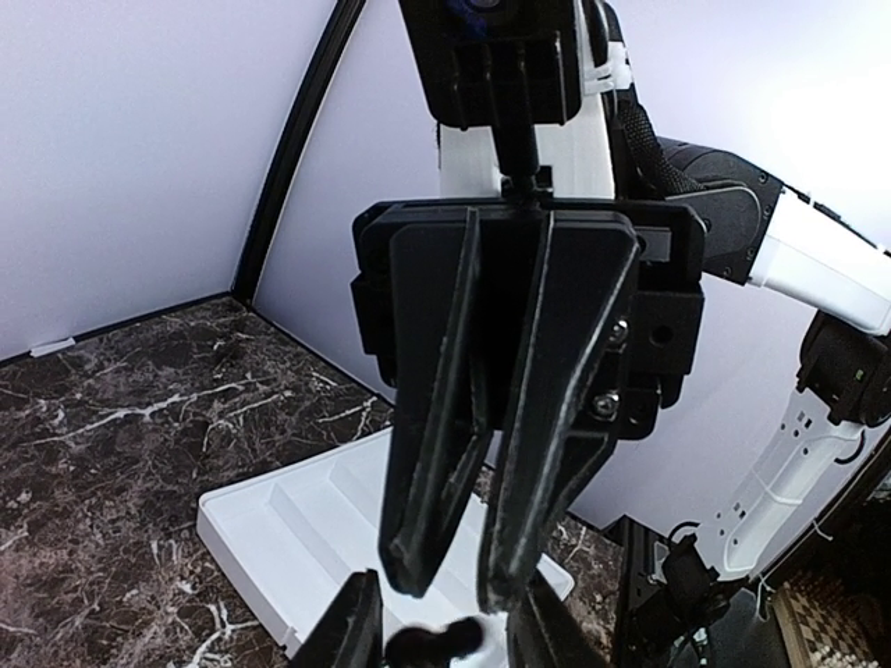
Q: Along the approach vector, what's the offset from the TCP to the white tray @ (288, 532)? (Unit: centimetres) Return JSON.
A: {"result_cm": 22}
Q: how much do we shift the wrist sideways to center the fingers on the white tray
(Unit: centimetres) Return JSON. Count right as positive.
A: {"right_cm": -13}
